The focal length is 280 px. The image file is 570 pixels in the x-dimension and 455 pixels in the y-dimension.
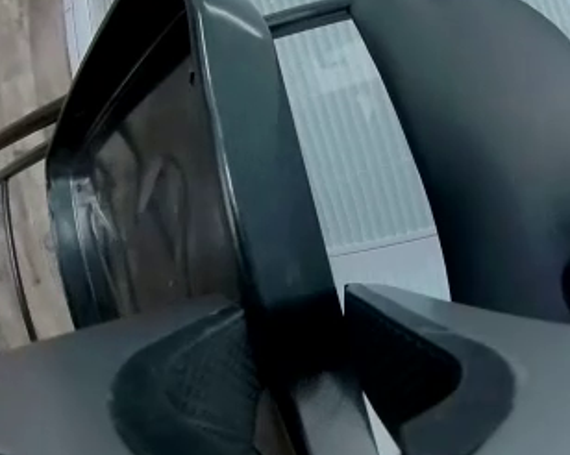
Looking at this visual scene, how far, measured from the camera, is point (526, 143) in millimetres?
163

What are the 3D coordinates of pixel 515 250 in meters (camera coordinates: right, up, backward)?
(0.179, -0.028, -0.184)

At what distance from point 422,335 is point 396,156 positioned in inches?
19.96

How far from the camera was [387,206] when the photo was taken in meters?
0.55

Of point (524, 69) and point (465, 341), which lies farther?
point (524, 69)

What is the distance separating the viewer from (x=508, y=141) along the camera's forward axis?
16.6cm

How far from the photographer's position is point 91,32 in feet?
2.07

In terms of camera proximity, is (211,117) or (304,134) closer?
(211,117)

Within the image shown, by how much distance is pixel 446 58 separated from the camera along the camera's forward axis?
0.16 metres

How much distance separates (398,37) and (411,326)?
0.20 meters

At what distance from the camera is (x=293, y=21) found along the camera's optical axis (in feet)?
0.61

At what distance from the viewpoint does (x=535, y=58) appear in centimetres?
14.3

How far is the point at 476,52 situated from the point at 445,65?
0.03 m

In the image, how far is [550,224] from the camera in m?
0.17

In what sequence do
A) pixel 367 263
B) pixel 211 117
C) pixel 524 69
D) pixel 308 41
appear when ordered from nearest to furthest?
1. pixel 211 117
2. pixel 524 69
3. pixel 308 41
4. pixel 367 263

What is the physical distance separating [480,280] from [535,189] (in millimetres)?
84

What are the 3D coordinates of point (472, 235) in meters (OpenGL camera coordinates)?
(0.145, -0.013, -0.194)

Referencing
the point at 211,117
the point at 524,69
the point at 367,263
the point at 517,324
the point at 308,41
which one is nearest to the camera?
the point at 517,324

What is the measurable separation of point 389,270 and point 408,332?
564mm

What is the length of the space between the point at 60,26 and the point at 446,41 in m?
1.06

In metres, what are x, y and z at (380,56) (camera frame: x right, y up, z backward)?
(0.073, 0.128, -0.177)

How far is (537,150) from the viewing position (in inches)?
6.37
